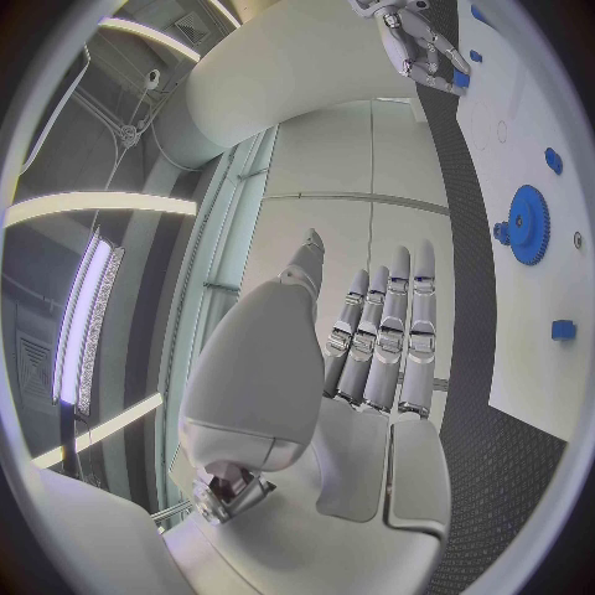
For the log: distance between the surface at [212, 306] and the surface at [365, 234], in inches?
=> 72.6
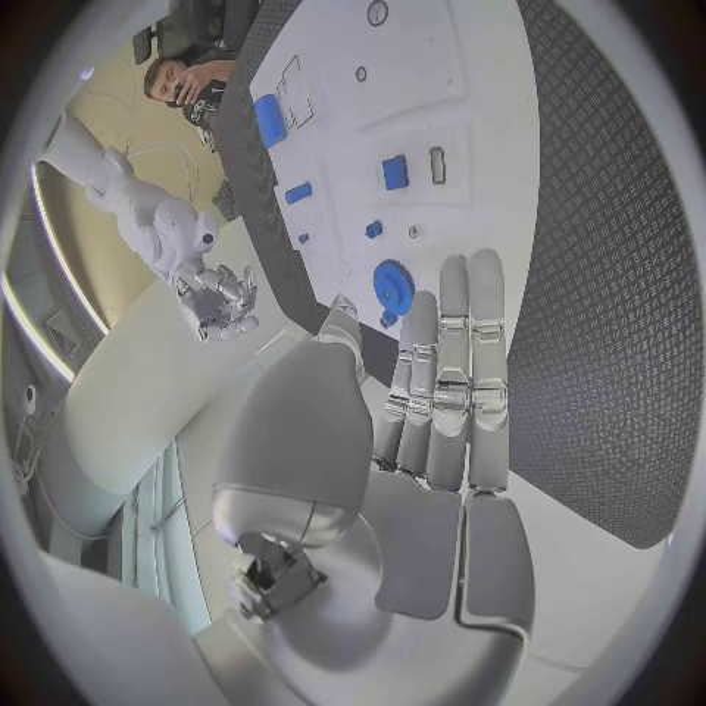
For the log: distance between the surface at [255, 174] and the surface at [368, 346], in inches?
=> 15.9
